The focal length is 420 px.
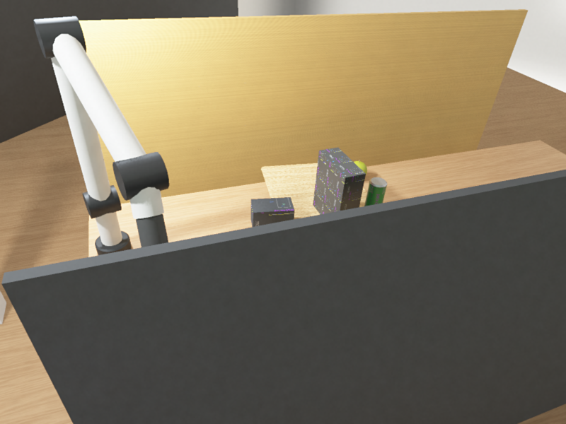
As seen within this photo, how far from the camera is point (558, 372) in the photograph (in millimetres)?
1510

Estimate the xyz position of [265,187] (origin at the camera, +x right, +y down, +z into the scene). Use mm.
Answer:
(-59, -84, 1430)

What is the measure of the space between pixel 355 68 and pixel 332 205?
740mm

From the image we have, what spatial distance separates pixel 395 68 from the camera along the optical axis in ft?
5.730

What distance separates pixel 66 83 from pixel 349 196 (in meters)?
0.737

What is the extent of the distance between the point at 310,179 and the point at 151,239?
85.1 centimetres

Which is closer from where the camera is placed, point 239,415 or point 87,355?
point 87,355

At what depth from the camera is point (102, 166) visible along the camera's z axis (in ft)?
3.217

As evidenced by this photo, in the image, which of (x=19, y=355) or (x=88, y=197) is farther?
(x=19, y=355)

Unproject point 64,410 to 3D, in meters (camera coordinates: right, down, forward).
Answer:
(-0.883, 0.800, 1.681)

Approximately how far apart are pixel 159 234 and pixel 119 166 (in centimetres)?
13.1

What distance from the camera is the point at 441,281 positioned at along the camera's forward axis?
86.0cm

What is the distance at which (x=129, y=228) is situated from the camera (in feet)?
4.007

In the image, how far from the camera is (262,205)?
1214mm

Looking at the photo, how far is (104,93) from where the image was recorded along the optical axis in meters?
0.747

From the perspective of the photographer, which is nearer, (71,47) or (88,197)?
(71,47)

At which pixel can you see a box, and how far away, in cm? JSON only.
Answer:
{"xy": [271, 210], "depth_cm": 119.7}

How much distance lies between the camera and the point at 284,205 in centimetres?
122.0
